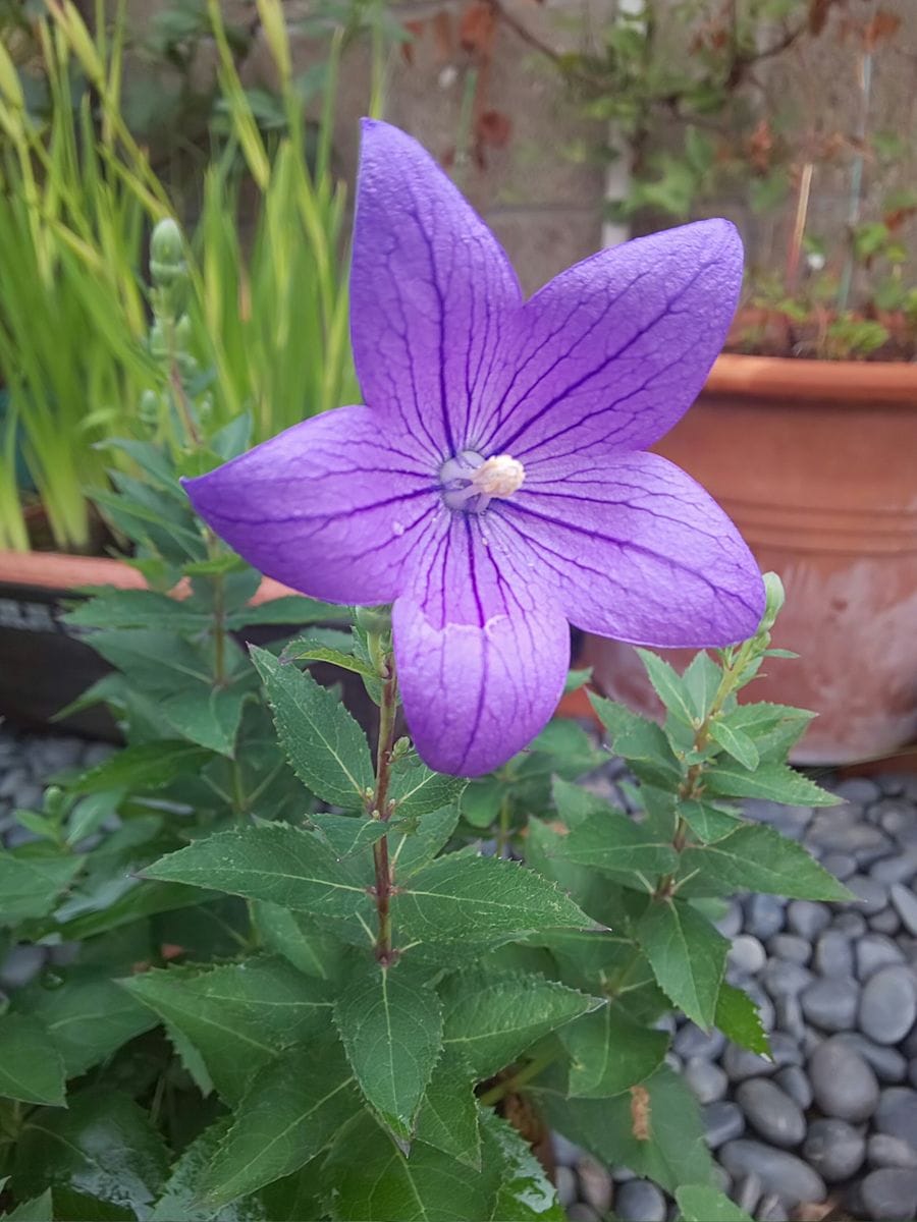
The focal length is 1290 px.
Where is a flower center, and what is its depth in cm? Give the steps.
Pixel: (478, 479)
Opposite edges: (441, 488), (525, 470)
Apparent size = √((525 − 441)² + (488 − 470)²) = 86 px
Actual size ≈ 1.0 cm
Depth = focal length × actual size ÷ apparent size = 1290 × 1.0 ÷ 86 = 15.0 cm
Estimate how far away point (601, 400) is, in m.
0.15
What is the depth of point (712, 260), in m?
0.14
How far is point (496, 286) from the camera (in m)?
0.14
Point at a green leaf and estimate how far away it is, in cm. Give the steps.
Pixel: (268, 870)
Opposite edges: (146, 868), (363, 887)
Apparent size = √((363 − 146)² + (887 − 868)²) = 218 px
Actual size ≈ 2.8 cm
Depth = focal length × actual size ÷ apparent size = 1290 × 2.8 ÷ 218 = 16.6 cm
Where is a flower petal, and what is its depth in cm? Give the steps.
Pixel: (422, 293)
Opposite edges: (397, 129), (444, 457)
Apparent size = √((444 − 397)² + (457 − 129)²) = 331 px
Actual size ≈ 3.5 cm
Depth = focal length × actual size ÷ apparent size = 1290 × 3.5 ÷ 331 = 13.6 cm
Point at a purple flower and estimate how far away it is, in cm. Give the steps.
Pixel: (500, 462)
Opposite edges: (422, 149), (485, 770)
Apparent size = √((485 − 422)² + (770 − 149)²) = 624 px
Actual size ≈ 7.0 cm
Depth = focal length × actual size ÷ apparent size = 1290 × 7.0 ÷ 624 = 14.5 cm
